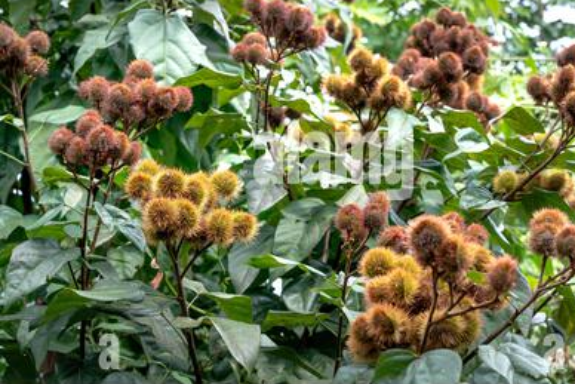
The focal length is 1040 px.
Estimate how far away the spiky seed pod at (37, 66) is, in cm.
180.4
